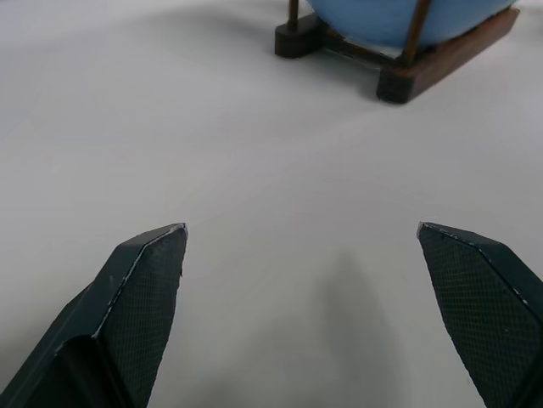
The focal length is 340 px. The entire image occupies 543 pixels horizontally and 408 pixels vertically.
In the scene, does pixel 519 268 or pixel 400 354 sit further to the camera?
pixel 400 354

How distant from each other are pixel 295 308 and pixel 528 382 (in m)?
0.066

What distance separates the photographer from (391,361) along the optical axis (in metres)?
0.101

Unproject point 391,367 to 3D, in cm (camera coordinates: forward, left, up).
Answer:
(10.0, -3.6, -4.9)

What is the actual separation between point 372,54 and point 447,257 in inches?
7.97

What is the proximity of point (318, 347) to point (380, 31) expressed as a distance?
0.204 m

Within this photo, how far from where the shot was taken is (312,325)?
11.0cm

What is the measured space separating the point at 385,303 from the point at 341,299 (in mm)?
15

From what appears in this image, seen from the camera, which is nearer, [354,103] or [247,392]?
[247,392]

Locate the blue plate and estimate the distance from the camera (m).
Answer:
[406, 18], 0.202 m

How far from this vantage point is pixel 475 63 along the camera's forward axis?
0.862 ft

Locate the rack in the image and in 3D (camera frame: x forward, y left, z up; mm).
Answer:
[441, 63], at (229, -117, 99)

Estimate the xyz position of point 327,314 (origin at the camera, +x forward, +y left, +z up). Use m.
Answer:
(0.113, -0.018, -0.037)

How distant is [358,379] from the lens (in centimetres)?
9.8

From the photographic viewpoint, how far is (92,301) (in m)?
0.062

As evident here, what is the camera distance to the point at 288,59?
260mm

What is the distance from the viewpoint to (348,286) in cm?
12.1

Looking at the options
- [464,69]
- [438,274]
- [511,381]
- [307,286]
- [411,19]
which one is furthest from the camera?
[464,69]

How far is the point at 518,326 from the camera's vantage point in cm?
6.1
